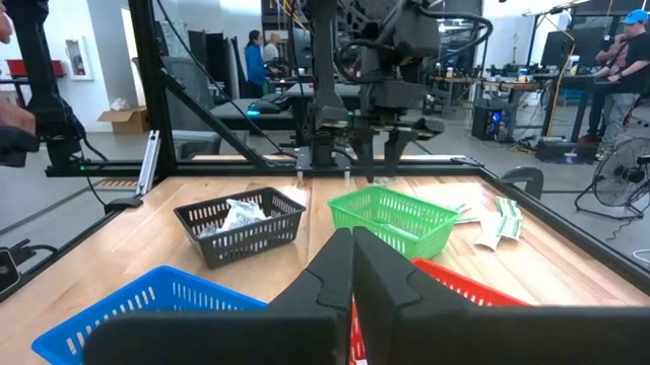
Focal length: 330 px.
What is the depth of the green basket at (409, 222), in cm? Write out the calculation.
Actual size ≈ 17.0 cm
Edge pixels: (329, 201), (447, 239)
Size in the image = sqrt((447 - 329)^2 + (239 - 201)^2) = 124 px
Distance = focal length * actual size / size in the image = 330 * 17.0 / 124 = 45.2 cm
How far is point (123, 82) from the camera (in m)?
3.91
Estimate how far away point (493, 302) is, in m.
0.29
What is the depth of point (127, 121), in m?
3.79
